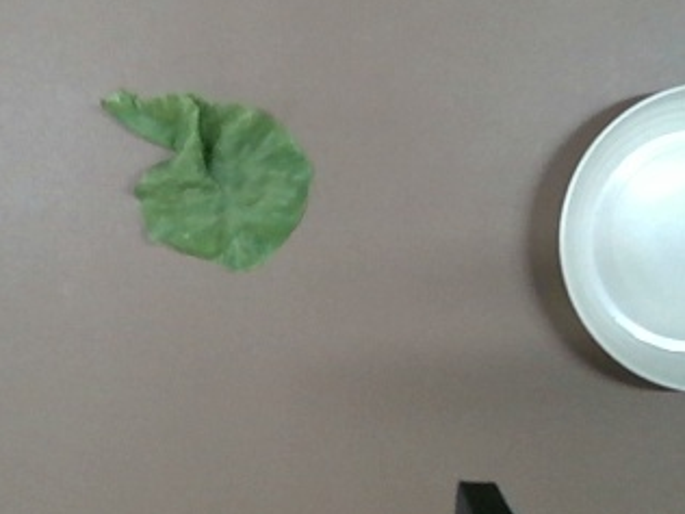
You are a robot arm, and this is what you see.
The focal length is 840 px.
how far apart the spot at [451, 48] and the spot at [131, 109]
A) 39.4 centimetres
B) 11.6 centimetres
C) 21.4 centimetres
D) 72.5 centimetres
C
100 centimetres: is the spot at [128, 291] farther than that from the camera?
A) Yes
B) No
B
What's the length of the vector from the spot at [133, 94] to the spot at [128, 291]?
A) 6.5 centimetres
B) 9.2 centimetres
C) 12.9 centimetres
D) 18.3 centimetres
C
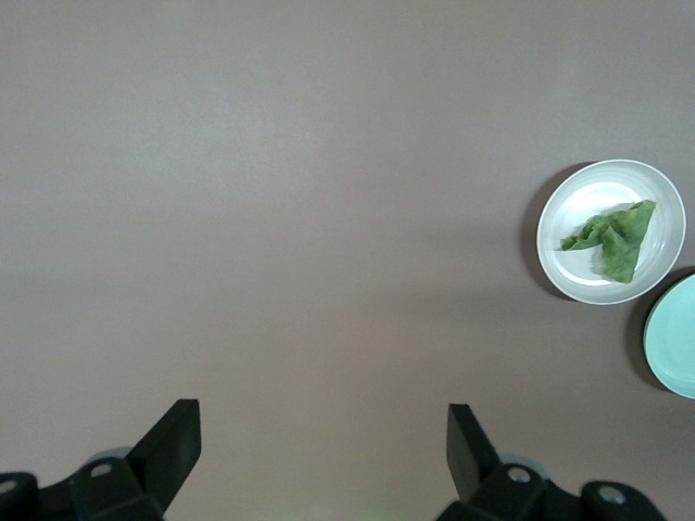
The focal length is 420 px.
how far apart the spot at [380, 494] and the spot at [530, 453]
A) 11.0 centimetres
B) 24.5 centimetres
C) 16.4 centimetres
B
100 centimetres: is the spot at [530, 453] farther than that from the camera?
A) No
B) Yes
A
What's the length of the vector from the spot at [291, 154] to the spot at [531, 304]?
A) 14.0 centimetres
B) 8.3 centimetres
C) 23.8 centimetres
D) 40.4 centimetres
D
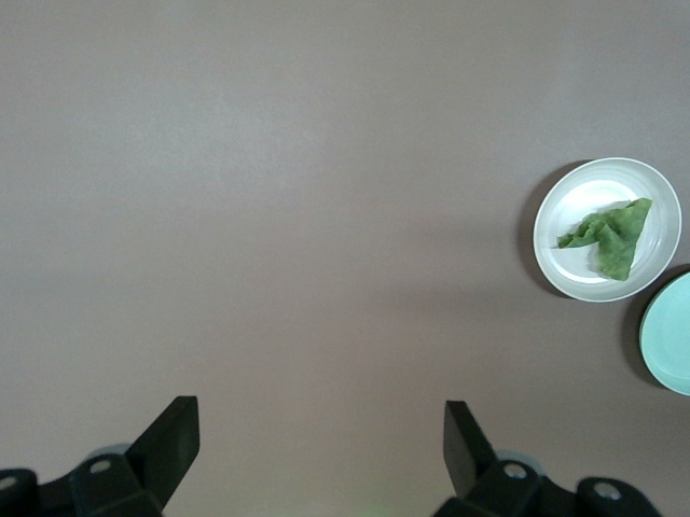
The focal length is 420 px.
how far apart the spot at [242, 301] and the spot at [335, 484]
A) 33.5 centimetres
B) 19.4 centimetres
C) 57.9 centimetres
A
100 centimetres: is the spot at [242, 301] farther than that from the camera?
A) Yes
B) No
B
What's the length of the vector from the spot at [402, 446] to the spot at [8, 145]?
A) 72.6 centimetres
B) 334.2 centimetres
C) 120.8 centimetres
D) 200.9 centimetres
A
